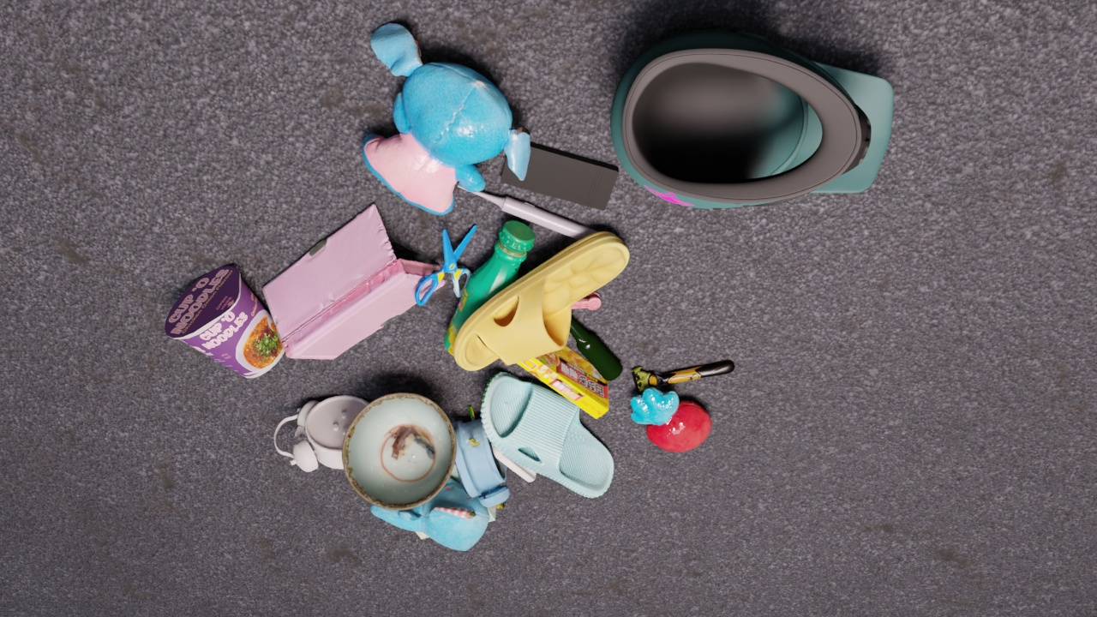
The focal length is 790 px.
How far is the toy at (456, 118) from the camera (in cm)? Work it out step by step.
Opposite edges: (404, 26), (405, 201)
Real span ≈ 19.6 cm
Apparent span = sqrt((405 - 404)^2 + (201 - 26)^2) = 175 px
Distance = focal length * real span / apparent span = 790 * 19.6 / 175 = 88.5 cm
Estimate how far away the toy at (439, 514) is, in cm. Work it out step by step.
Opposite edges: (371, 506), (469, 549)
Real span ≈ 16.6 cm
Apparent span = sqrt((469 - 371)^2 + (549 - 506)^2) = 107 px
Distance = focal length * real span / apparent span = 790 * 16.6 / 107 = 122.6 cm
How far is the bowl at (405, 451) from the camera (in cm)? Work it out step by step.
Opposite edges: (399, 393), (399, 510)
Real span ≈ 16.8 cm
Apparent span = 510 - 393 = 117 px
Distance = focal length * real span / apparent span = 790 * 16.8 / 117 = 113.4 cm
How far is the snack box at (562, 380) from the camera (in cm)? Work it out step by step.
Opposite edges: (524, 360), (603, 415)
Real span ≈ 13.4 cm
Apparent span = sqrt((603 - 524)^2 + (415 - 360)^2) = 96 px
Distance = focal length * real span / apparent span = 790 * 13.4 / 96 = 110.3 cm
